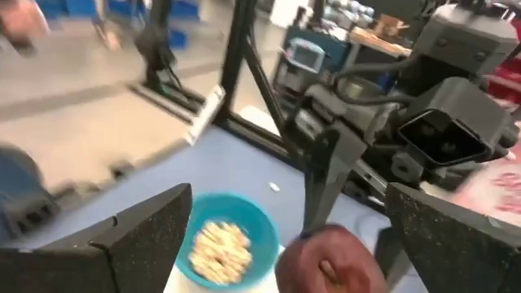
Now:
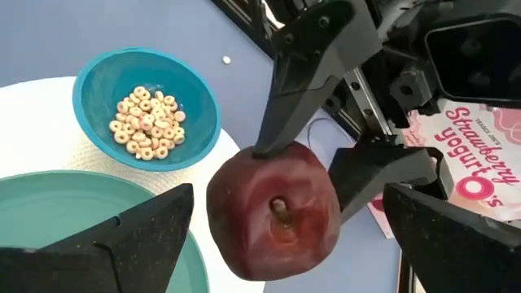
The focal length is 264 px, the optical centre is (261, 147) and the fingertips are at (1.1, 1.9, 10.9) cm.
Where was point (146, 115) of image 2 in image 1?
[218, 246]
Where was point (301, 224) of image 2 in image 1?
[349, 282]
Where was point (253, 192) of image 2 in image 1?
[305, 260]
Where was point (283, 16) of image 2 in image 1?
[302, 145]
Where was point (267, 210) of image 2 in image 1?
[319, 272]
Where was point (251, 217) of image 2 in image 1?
[309, 280]
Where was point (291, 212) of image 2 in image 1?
[337, 272]
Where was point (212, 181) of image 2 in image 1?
[277, 264]
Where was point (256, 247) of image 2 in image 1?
out of view
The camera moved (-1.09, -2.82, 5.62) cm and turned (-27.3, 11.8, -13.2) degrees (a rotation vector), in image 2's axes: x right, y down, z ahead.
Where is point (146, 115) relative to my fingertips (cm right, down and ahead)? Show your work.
Match in image 1: (218, 246)
Lens distortion: small, but the shift is too small to rely on once the turn is undone
Depth by eye ≈ 31.5 cm
Right of the camera ≈ -13.9 cm
Down from the camera ≈ -3.9 cm
From the fingertips = (right, down, depth) - fingertips = (-13.9, -3.9, 31.5) - (1.1, 1.9, 10.9) = (-15.0, -5.8, 20.6) cm
Between the fingers? no
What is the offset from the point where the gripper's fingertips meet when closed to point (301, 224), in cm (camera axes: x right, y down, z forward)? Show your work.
Match in image 1: (349, 282)
Lens distortion: small
With the camera's turn undone = (349, 282) rotated by (27.3, -11.8, 13.2) degrees = (270, 152)
Parallax in y = 152 - 224 = -72 px
Pixels from centre = 152 - 147 = 5 px
Depth = (focal length * move down - pixels from centre * move ahead) / parallax = (264 * (-2.82) - 5 * 5.62) / (-72) = (-744.48 - 28.1) / (-72) = -772.58 / (-72) = 10.7 cm
Right of the camera = (x - centre x) * depth / focal length = (301 - 261) * 10.7 / 264 = 1.6 cm
Down from the camera = (y - centre y) * depth / focal length = (224 - 147) * 10.7 / 264 = 3.1 cm
From the fingertips = (right, down, depth) - fingertips = (1.6, 3.1, 10.7) - (1.1, 1.9, 10.9) = (0.5, 1.2, -0.2) cm
Between the fingers? maybe
